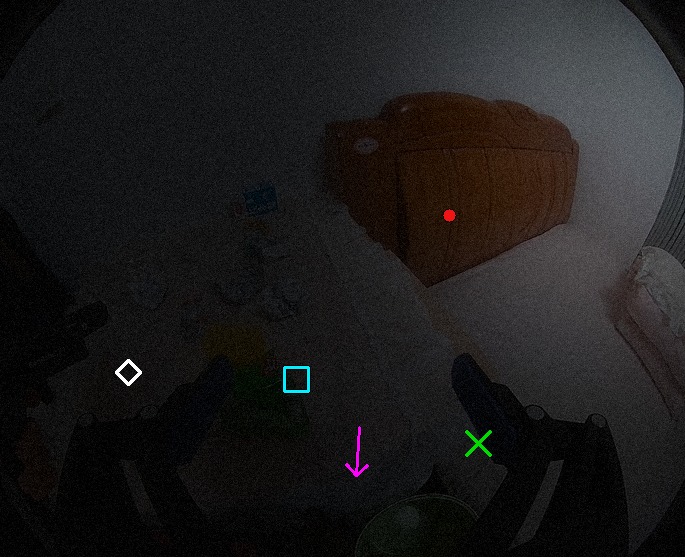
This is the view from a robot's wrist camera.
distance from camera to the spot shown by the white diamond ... 11.6 in
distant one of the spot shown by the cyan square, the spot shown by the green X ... the spot shown by the green X
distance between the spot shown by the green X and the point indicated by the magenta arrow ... 15.8 in
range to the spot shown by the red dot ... 25.8 in
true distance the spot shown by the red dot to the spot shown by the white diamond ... 31.0 in
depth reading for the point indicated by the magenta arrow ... 9.7 in
